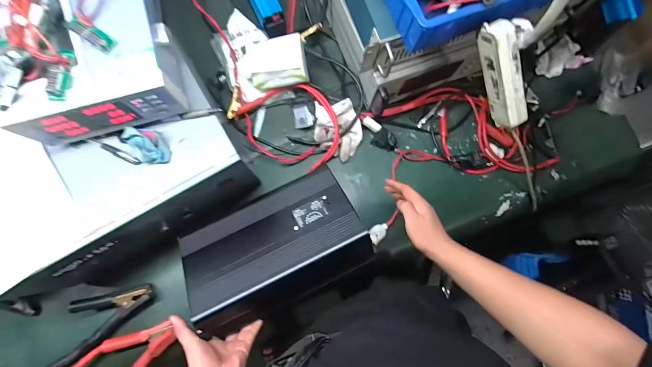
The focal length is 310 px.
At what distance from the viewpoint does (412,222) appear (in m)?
0.519

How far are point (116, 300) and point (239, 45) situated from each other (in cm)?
60.7

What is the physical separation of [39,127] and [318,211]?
42.1cm

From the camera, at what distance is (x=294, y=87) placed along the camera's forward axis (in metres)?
0.708

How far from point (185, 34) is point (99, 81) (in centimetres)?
43.2

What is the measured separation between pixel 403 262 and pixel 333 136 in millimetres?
349

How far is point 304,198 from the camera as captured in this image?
587 millimetres

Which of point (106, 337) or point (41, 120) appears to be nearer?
point (41, 120)

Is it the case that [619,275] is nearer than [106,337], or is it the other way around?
[106,337]

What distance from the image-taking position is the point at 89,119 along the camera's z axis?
0.439 meters

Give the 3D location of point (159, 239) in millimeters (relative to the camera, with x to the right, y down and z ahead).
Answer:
(-381, 128, 707)

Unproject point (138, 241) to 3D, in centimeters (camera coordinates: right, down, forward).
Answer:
(-41.8, 13.0, 69.0)

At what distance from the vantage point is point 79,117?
43.0cm

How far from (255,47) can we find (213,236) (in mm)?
441

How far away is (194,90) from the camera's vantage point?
51.9 cm

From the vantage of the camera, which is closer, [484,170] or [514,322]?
[514,322]

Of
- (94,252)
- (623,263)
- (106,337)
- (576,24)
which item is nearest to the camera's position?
(94,252)

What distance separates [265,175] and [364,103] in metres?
0.289

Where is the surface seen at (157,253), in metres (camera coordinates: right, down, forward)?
(-0.385, 0.160, 0.703)

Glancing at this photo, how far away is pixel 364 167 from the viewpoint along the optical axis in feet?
2.392

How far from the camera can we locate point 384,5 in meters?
0.543

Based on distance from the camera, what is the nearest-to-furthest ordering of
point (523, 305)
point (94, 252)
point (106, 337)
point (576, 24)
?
point (523, 305) < point (94, 252) < point (106, 337) < point (576, 24)

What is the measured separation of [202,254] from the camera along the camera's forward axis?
565mm
